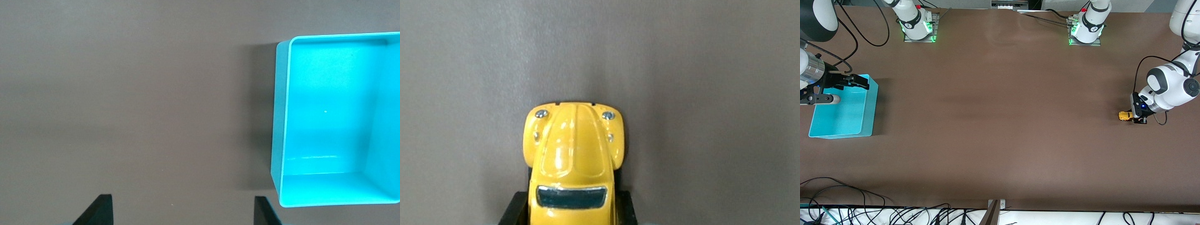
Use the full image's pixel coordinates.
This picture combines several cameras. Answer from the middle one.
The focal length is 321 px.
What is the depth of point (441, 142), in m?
0.156
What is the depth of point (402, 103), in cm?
15.6
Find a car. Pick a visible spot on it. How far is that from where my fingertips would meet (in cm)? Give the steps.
Where the fingertips would meet: pixel (571, 208), depth ≈ 16.4 cm
Car: pixel (573, 192), depth ≈ 12.6 cm
Ahead = object depth - fingertip depth = 12.6 - 16.4 = -3.8 cm
Right of the fingertips ≈ 0.3 cm
Down from the fingertips ≈ -2.1 cm
Straight-line distance = sqrt(ahead^2 + right^2 + down^2) = sqrt((-3.8)^2 + 0.3^2 + (-2.1)^2) = 4.4 cm
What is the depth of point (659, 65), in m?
0.155
